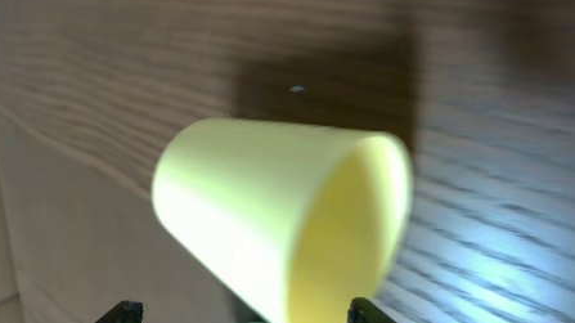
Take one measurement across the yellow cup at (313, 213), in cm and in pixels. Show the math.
Real size ≈ 9.5 cm
Endpoints: (208, 120), (384, 276)
Size in pixels = √((384 − 208)² + (276 − 120)²) = 235 px
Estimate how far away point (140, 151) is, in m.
0.276
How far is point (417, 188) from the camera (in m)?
0.164
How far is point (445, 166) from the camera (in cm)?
15.5
